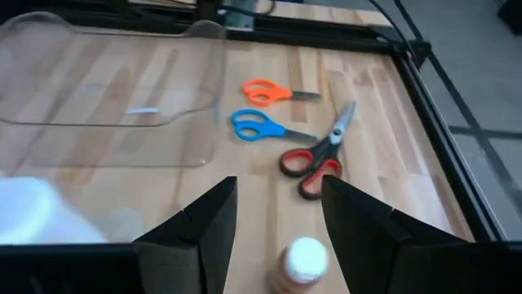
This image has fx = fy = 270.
Could you tell me the side and height adjustment to line the gripper up with the small brownish paint bottle? Give it in cm. right: 2 centimetres, then down: 8 centimetres
Is the small brownish paint bottle still farther away than 3 centimetres along the line the tool tip is pointing? Reply YES or NO. YES
